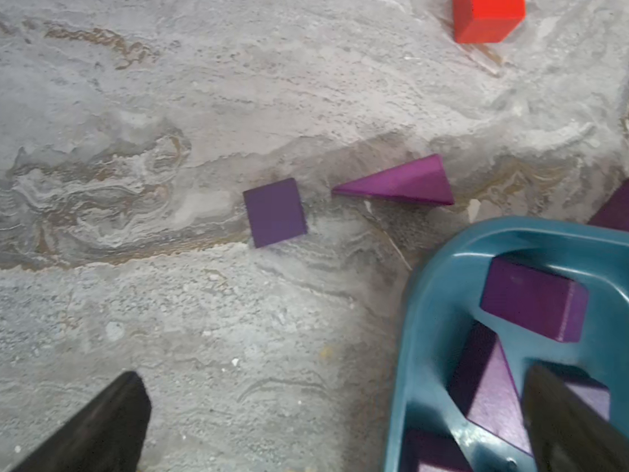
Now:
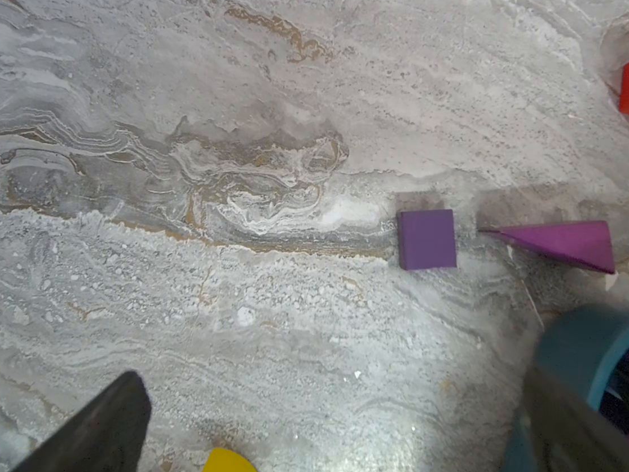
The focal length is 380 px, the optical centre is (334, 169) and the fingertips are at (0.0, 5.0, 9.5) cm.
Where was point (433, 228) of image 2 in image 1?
[277, 200]
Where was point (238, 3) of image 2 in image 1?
[57, 23]
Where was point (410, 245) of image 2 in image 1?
[256, 222]
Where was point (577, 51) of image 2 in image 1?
out of view
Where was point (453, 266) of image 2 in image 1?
[307, 233]
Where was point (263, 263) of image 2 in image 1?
[123, 274]
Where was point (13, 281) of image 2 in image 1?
out of view
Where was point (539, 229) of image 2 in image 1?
[372, 177]
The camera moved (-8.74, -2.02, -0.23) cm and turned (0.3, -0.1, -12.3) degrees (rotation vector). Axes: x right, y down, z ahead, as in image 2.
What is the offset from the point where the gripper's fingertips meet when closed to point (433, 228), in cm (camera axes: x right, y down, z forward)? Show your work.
In image 1: (277, 200)
Lens distortion: small
Corrected for the turn = (277, 200) rotated by (-0.3, 0.1, 12.3) degrees = (272, 189)
Disparity in x = 272 - 433 = -161 px
Pixels from centre = 272 - 334 = -62 px
Depth = (focal length × move right - pixels from centre × move ahead) / disparity = (380 × (-8.74) - (-62) × (-0.23)) / (-161) = (-3321.2 - 14.26) / (-161) = -3335.46 / (-161) = 20.7 cm
Right of the camera ≈ 5.4 cm
Down from the camera ≈ 3.0 cm
Offset = (right, down, depth) - fingertips = (5.4, 3.0, 20.7) - (0.0, 5.0, 9.5) = (5.4, -2.0, 11.2) cm
If I closed now, would that point be between the fingertips? no
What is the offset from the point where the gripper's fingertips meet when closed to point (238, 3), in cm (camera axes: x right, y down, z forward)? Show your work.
In image 1: (57, 23)
Lens distortion: small
Corrected for the turn = (57, 23) rotated by (-0.3, 0.1, 12.3) degrees = (96, -30)
Disparity in x = 96 - 238 = -142 px
Pixels from centre = 96 - 334 = -238 px
Depth = (focal length × move right - pixels from centre × move ahead) / disparity = (380 × (-8.74) - (-238) × (-0.23)) / (-142) = (-3321.2 - 54.74) / (-142) = -3375.94 / (-142) = 23.8 cm
Right of the camera ≈ -6.0 cm
Down from the camera ≈ -9.7 cm
Offset = (right, down, depth) - fingertips = (-6.0, -9.7, 23.8) - (0.0, 5.0, 9.5) = (-6.0, -14.7, 14.3) cm
If I closed now, would that point be between the fingertips? no
